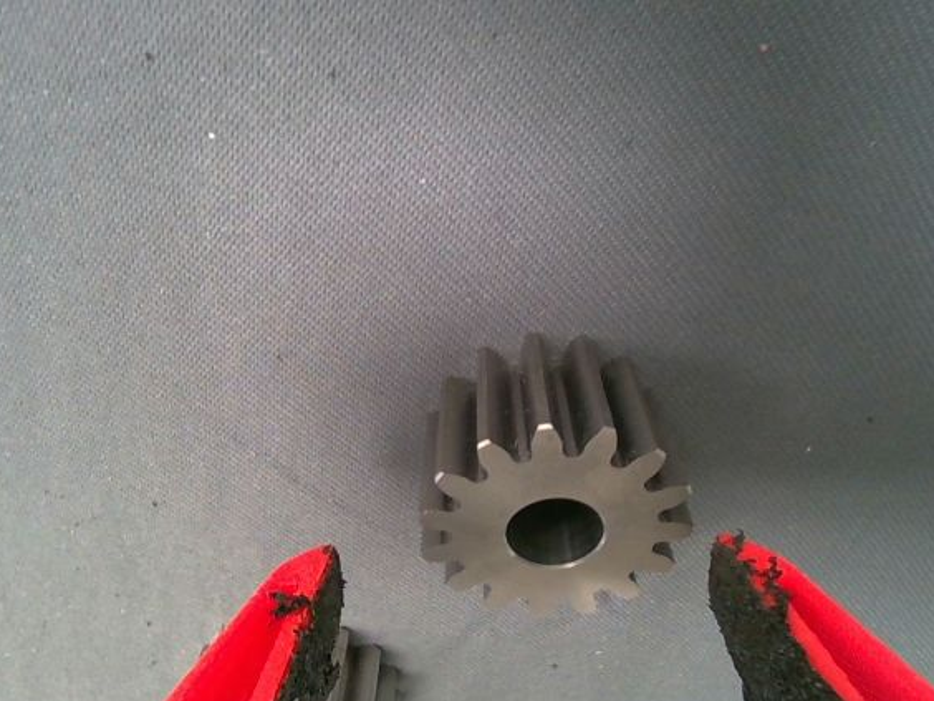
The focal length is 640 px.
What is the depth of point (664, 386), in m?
0.115
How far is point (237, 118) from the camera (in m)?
0.089
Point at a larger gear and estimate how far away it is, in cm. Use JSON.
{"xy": [555, 529], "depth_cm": 10.8}
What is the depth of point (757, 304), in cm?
10.6
